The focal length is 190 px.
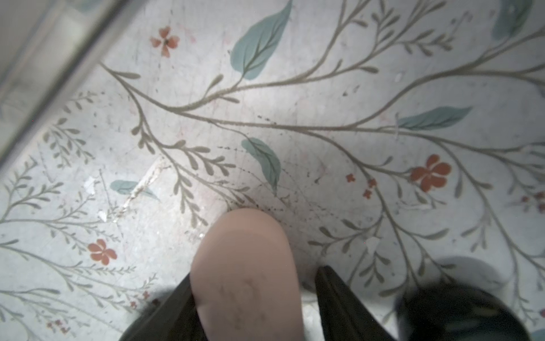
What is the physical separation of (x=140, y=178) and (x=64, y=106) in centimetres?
4.4

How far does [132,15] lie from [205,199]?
0.08 m

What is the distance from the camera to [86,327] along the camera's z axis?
11.1 cm

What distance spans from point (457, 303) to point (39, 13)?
0.21m

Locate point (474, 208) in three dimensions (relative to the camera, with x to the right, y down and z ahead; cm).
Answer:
(9.6, 1.8, 8.7)

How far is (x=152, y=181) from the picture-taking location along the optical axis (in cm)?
9.2

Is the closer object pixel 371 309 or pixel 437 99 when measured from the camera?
pixel 437 99

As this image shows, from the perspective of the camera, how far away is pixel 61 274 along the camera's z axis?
104 millimetres

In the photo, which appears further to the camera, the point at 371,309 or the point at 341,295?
the point at 371,309

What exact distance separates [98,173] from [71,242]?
4.1cm

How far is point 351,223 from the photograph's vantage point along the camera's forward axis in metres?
0.09

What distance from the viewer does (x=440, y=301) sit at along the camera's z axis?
0.09 m

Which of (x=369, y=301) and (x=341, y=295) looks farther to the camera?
(x=369, y=301)

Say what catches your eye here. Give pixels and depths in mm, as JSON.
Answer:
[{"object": "drawer", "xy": [38, 59], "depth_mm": 82}]

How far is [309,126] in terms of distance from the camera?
84mm

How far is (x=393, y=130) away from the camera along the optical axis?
0.270 ft

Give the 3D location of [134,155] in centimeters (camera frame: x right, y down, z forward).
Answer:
(-6.1, -0.5, 9.0)

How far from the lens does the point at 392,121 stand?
82mm
